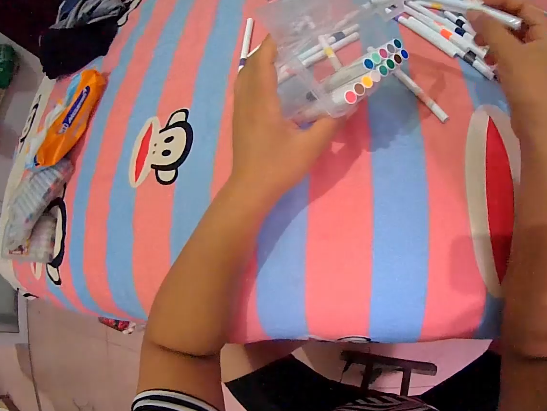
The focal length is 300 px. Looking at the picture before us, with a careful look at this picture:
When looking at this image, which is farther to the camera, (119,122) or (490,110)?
(119,122)

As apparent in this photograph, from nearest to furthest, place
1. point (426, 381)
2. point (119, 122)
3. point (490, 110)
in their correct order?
point (490, 110)
point (119, 122)
point (426, 381)

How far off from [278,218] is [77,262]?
343 mm

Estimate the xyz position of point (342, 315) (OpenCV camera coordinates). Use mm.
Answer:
(68, 111, 278)

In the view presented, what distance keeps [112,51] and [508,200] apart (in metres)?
0.731

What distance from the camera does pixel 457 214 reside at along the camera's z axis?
232 mm

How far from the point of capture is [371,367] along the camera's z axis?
720 millimetres

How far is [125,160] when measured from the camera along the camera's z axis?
0.389 metres

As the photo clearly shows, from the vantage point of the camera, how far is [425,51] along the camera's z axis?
27.9 cm

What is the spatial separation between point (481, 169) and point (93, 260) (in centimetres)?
50.2

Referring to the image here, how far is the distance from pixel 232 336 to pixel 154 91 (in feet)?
1.196

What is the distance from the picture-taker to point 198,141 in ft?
1.180

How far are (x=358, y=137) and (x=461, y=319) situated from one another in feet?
0.688

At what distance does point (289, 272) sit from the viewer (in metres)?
0.284

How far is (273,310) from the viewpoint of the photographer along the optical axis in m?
0.293

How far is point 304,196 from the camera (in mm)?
295

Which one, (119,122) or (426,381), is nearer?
(119,122)

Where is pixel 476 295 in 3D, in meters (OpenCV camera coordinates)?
(0.191, 0.083, 0.223)

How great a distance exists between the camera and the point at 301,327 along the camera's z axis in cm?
29.2

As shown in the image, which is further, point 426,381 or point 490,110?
point 426,381

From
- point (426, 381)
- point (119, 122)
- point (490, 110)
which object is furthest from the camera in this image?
point (426, 381)

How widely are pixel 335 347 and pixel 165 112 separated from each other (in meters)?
0.820

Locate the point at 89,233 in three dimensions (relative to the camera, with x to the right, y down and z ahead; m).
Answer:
(-0.278, 0.037, 0.384)
